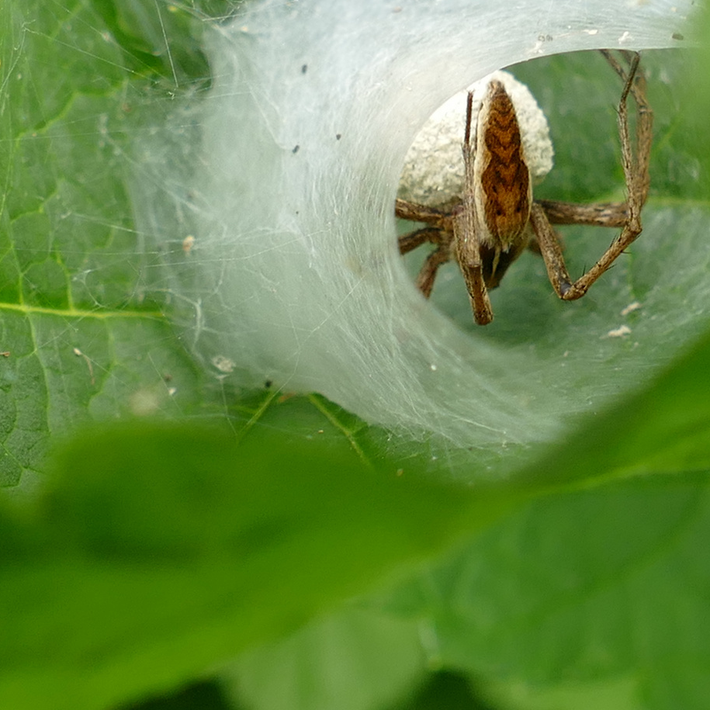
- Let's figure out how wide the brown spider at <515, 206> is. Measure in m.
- Approx. 0.015 metres.
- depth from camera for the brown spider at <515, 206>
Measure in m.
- Approx. 0.061 metres.
